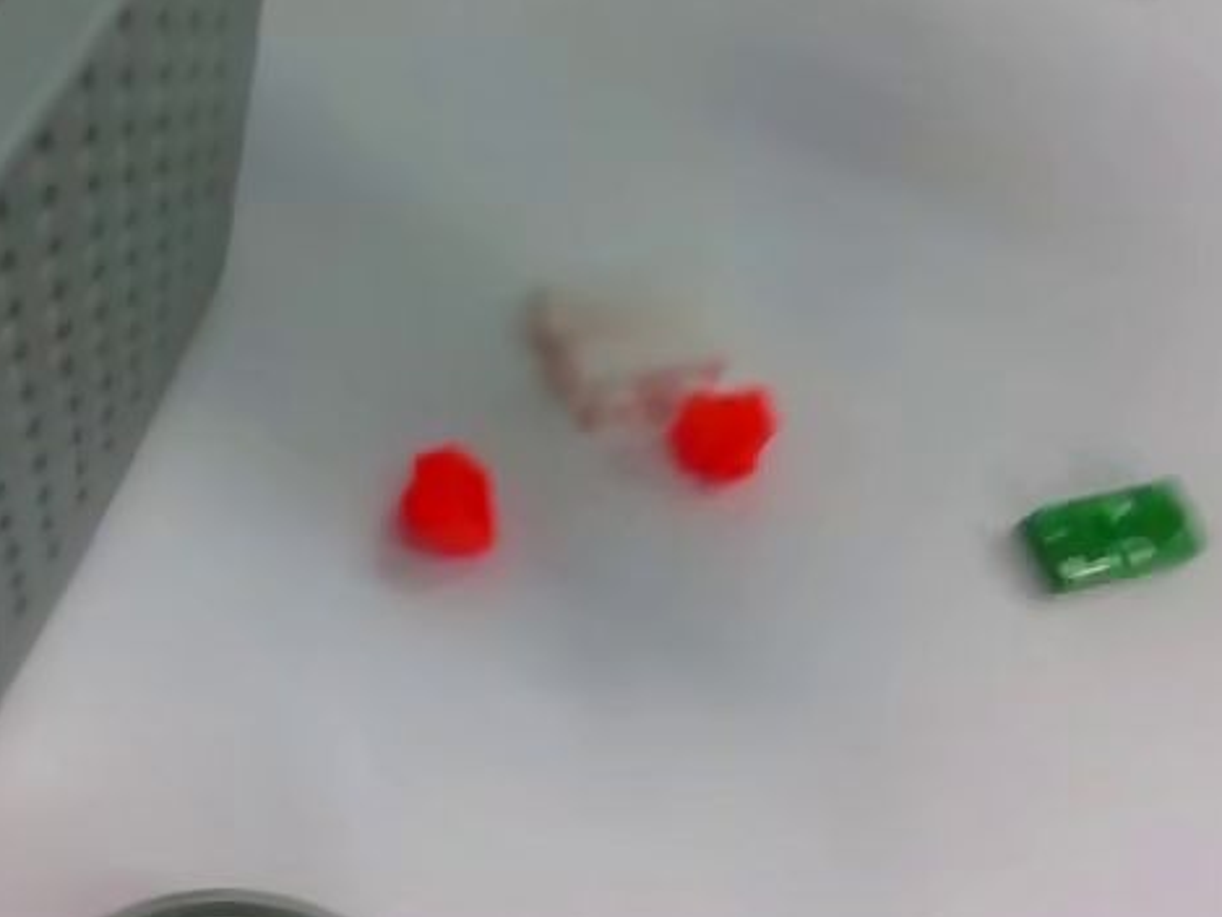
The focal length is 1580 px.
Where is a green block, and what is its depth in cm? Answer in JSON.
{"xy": [1126, 535], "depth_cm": 30.8}
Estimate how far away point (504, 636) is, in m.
0.286
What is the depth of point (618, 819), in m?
0.272
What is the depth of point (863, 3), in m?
0.380
